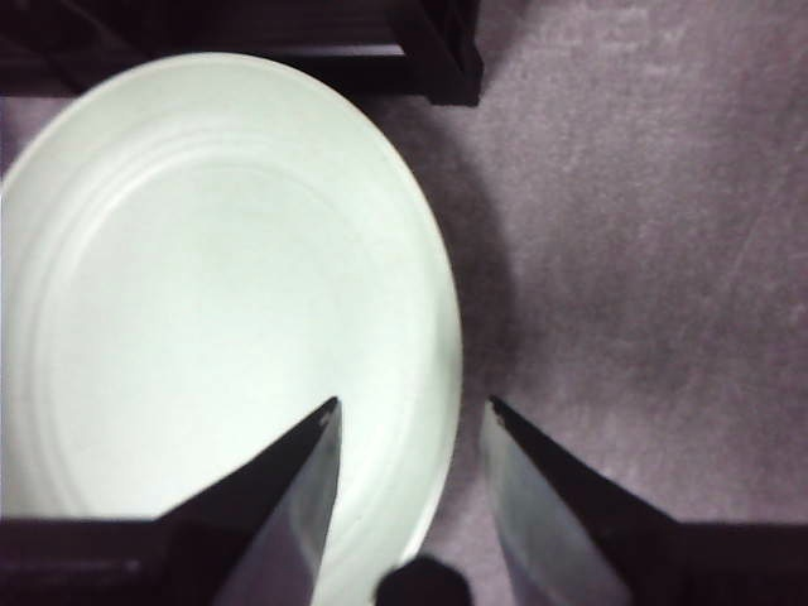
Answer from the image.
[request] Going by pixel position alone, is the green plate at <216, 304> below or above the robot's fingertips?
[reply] In the picture, the green plate at <216, 304> is above the robot's fingertips.
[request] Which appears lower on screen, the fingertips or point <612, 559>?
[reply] Point <612, 559> is lower in the picture.
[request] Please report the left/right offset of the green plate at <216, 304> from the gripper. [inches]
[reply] Looks like 2.8 in left.
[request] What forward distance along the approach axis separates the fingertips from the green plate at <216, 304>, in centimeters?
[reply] Something like 7.8 cm.
